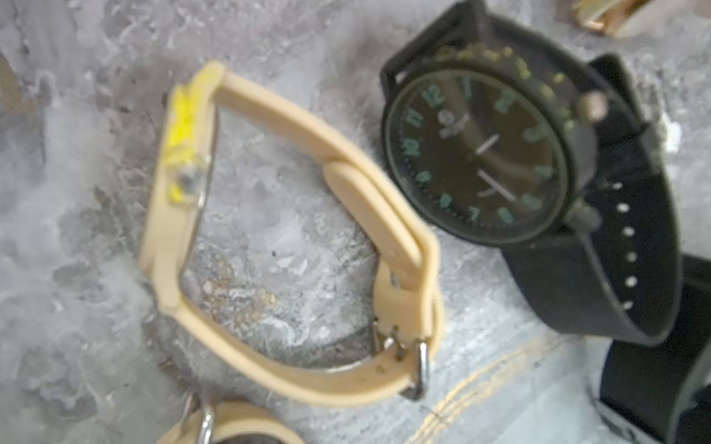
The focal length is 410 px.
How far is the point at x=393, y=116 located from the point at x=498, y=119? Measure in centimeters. 2.1cm
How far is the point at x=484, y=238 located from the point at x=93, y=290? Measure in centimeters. 8.5cm
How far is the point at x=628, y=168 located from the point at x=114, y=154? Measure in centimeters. 11.4cm
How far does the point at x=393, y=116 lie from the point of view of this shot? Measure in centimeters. 9.0cm
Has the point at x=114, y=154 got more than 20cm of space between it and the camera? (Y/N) N
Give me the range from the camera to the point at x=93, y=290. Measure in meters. 0.078m
